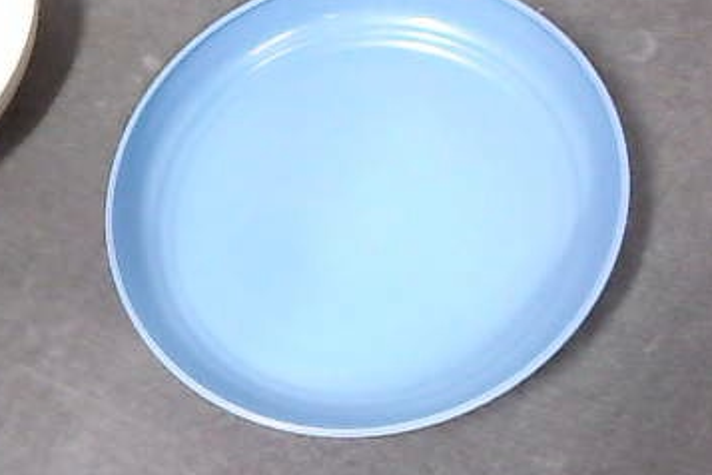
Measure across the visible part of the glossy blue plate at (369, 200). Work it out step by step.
Real span ≈ 19.9 cm
Edge pixels: (106, 202), (629, 202)
Apparent span = 629 − 106 = 523 px
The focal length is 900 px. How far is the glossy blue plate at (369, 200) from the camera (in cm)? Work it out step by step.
Depth = focal length × real span ÷ apparent span = 900 × 19.9 ÷ 523 = 34.2 cm
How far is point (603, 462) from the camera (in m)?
0.319
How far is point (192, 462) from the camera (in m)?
0.352
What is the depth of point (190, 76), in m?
0.388
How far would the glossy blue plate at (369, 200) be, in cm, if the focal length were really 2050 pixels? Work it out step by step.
Depth = focal length × real span ÷ apparent span = 2050 × 19.9 ÷ 523 = 78.0 cm
